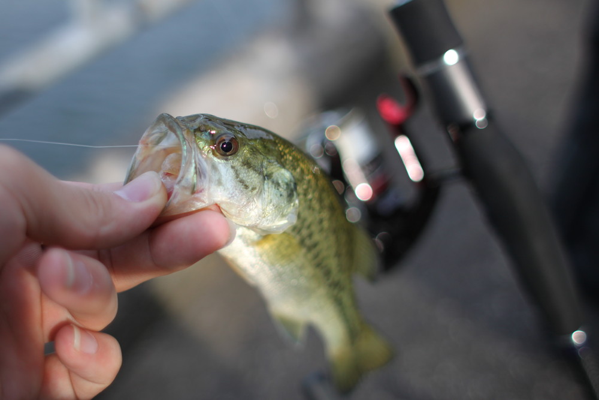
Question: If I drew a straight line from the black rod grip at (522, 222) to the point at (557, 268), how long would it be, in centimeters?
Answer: 3.8

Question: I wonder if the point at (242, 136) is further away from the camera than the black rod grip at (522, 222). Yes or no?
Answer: no

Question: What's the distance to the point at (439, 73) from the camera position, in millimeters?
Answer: 292

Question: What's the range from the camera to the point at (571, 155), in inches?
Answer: 16.5

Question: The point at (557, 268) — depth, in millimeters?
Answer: 325

